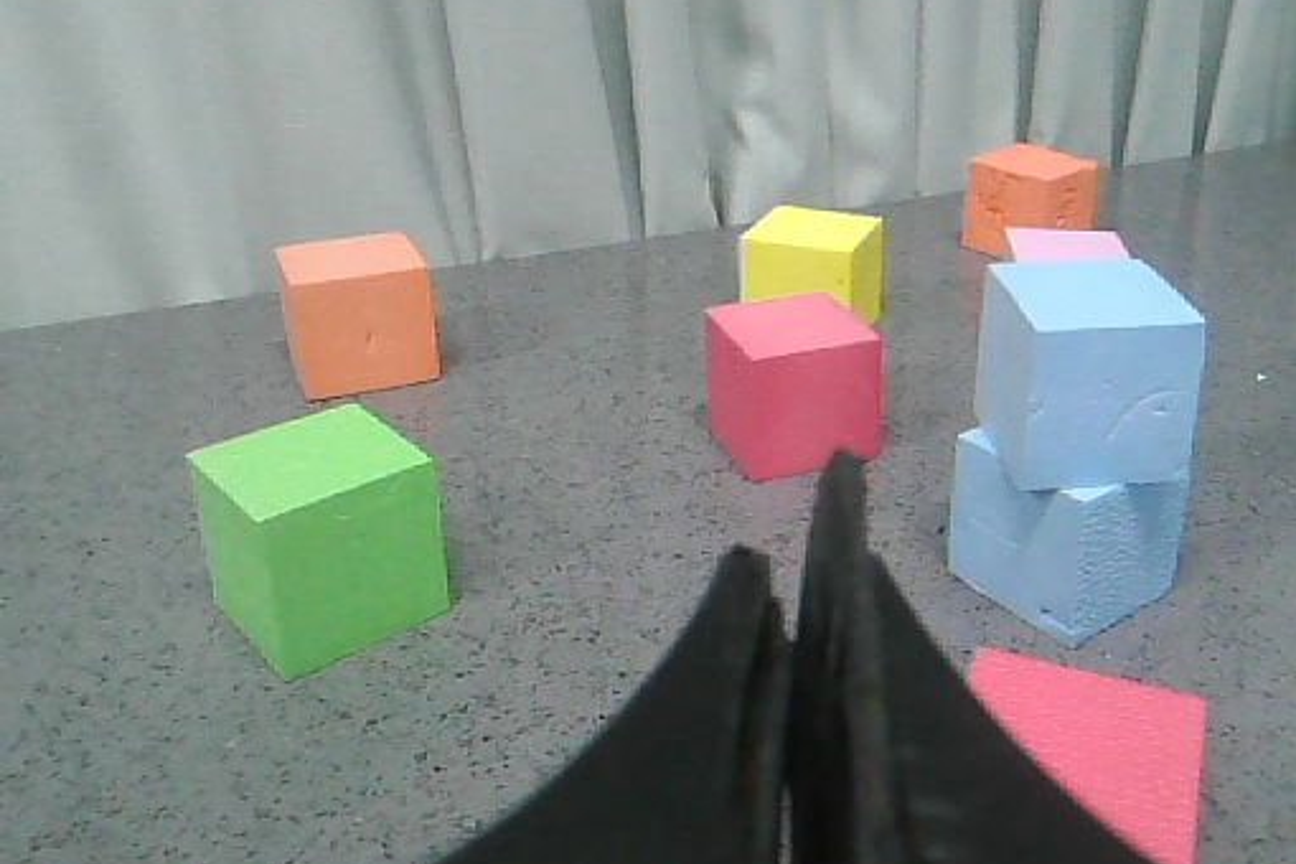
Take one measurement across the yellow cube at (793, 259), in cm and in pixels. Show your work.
Real span ≈ 7.8 cm
Edges: (741, 253), (882, 270)
Apparent span = √((882 − 741)² + (270 − 253)²) = 142 px
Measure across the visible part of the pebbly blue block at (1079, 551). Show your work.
Real span ≈ 8.6 cm
Edges: (948, 520), (1176, 574)
Apparent span = √((1176 − 948)² + (574 − 520)²) = 234 px
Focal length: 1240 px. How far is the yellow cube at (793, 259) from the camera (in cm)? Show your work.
Distance from the camera = focal length × real span ÷ apparent span = 1240 × 7.8 ÷ 142 = 68.1 cm
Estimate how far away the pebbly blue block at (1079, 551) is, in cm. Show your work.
Distance from the camera = focal length × real span ÷ apparent span = 1240 × 8.6 ÷ 234 = 45.6 cm
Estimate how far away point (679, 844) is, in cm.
6.9
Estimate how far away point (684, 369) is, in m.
0.640
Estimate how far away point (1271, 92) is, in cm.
107.7
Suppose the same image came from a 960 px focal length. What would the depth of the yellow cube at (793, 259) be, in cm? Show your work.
Distance from the camera = focal length × real span ÷ apparent span = 960 × 7.8 ÷ 142 = 52.7 cm
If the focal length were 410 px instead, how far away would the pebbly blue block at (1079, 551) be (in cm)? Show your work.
Distance from the camera = focal length × real span ÷ apparent span = 410 × 8.6 ÷ 234 = 15.1 cm
